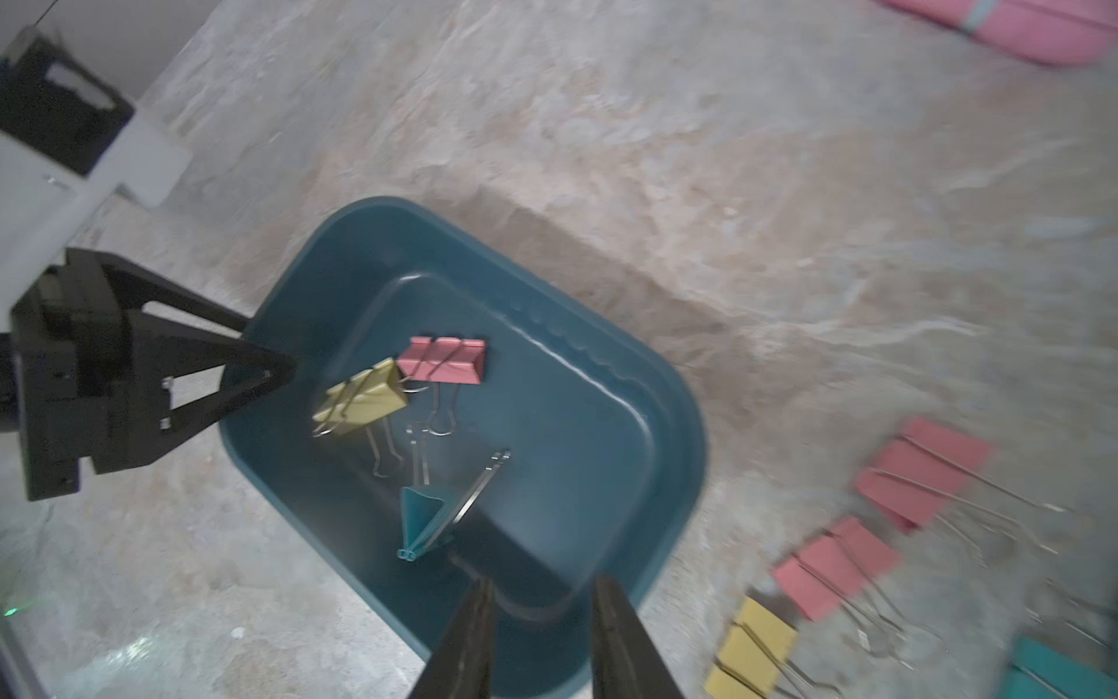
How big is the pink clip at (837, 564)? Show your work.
Physical span ≈ 5.0 cm
Edge pixels: (791, 598), (876, 537)
Span in the image = √((876 − 791)² + (598 − 537)²) = 105 px
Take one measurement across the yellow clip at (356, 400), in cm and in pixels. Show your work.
Physical span ≈ 5.7 cm
Edge pixels: (315, 420), (399, 381)
Span in the image = √((399 − 315)² + (420 − 381)²) = 93 px
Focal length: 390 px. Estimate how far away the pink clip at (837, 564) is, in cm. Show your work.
Distance from the camera = focal length × physical span / span in the image = 390 × 5.0 / 105 = 18.6 cm
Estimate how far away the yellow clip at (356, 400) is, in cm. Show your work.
Distance from the camera = focal length × physical span / span in the image = 390 × 5.7 / 93 = 23.9 cm
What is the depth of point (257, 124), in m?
0.35
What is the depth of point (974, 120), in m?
0.24
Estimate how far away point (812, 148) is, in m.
0.25
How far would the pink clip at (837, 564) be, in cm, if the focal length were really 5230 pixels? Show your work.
Distance from the camera = focal length × physical span / span in the image = 5230 × 5.0 / 105 = 249.0 cm
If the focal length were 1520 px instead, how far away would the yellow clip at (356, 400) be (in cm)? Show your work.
Distance from the camera = focal length × physical span / span in the image = 1520 × 5.7 / 93 = 93.2 cm
